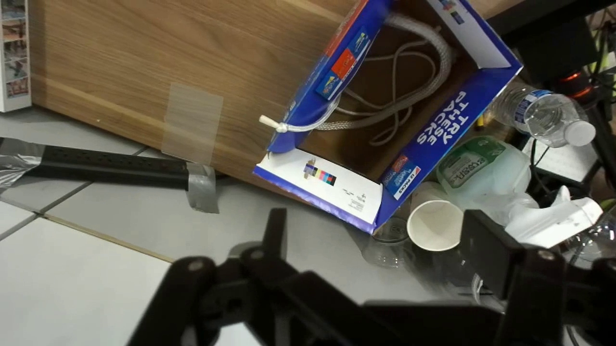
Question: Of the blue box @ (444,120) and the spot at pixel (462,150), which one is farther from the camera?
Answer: the spot at pixel (462,150)

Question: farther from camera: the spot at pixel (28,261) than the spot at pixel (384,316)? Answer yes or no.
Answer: yes

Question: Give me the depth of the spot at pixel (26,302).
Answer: approximately 0.340 m

